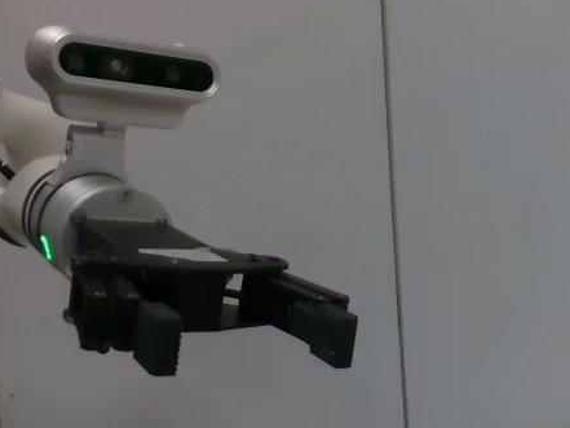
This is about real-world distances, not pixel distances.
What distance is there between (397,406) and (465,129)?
340 millimetres

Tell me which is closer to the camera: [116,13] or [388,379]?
[116,13]

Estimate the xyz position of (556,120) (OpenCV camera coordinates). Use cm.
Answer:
(32.2, -11.0, 92.2)

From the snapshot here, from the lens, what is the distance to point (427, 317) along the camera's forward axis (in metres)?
0.932

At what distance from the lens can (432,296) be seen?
0.929 metres

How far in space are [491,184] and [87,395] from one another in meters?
0.512

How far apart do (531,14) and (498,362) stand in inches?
16.53

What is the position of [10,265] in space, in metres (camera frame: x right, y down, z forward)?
(-0.270, 0.051, 0.788)

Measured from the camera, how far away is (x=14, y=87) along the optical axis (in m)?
0.756

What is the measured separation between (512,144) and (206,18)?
1.262 feet

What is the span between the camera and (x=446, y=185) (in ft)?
2.970

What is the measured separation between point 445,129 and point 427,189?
0.233 feet

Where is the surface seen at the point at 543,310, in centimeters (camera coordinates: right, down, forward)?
(32.2, 12.1, 96.8)

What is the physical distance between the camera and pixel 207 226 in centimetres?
83.8

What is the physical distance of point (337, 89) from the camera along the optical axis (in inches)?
33.43

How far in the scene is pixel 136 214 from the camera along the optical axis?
45.1 cm

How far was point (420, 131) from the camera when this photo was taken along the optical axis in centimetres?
88.5

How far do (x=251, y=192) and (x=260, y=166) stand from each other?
0.097ft

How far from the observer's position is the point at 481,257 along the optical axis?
0.934m
